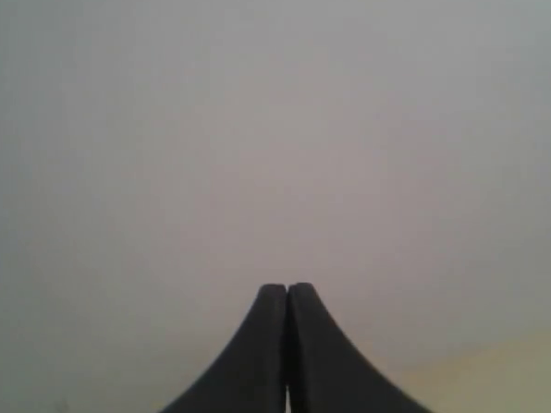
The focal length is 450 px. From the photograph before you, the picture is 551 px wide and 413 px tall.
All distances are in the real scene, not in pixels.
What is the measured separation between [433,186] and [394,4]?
0.719 feet

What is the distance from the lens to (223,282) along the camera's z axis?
2.076 ft

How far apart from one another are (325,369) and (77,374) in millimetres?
720

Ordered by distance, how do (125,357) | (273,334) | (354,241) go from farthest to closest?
(125,357)
(354,241)
(273,334)

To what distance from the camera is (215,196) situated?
57.7 centimetres

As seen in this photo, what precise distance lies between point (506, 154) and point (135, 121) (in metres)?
0.44

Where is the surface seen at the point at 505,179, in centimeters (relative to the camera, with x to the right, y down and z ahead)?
(28.2, -3.3, 55.8)

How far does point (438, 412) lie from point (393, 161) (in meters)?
0.32

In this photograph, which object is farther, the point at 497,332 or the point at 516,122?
the point at 497,332

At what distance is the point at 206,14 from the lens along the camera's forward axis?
0.48 meters

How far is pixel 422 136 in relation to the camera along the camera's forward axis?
540 mm

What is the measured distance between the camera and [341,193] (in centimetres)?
57.0

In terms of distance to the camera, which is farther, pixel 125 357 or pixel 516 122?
pixel 125 357

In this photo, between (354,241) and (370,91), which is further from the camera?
(354,241)

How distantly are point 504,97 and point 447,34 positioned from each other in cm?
10.1

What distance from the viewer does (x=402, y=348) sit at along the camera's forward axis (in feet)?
2.16

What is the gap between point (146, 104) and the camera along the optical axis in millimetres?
528

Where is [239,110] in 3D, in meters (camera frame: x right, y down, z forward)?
(-0.042, -0.113, 0.532)

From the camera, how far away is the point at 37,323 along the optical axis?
0.66m

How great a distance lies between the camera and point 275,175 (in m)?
0.56

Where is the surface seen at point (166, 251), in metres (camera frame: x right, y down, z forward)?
(-0.145, 0.060, 0.614)

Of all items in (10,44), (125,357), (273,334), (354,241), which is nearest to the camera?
(273,334)

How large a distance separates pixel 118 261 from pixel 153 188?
11.9 centimetres
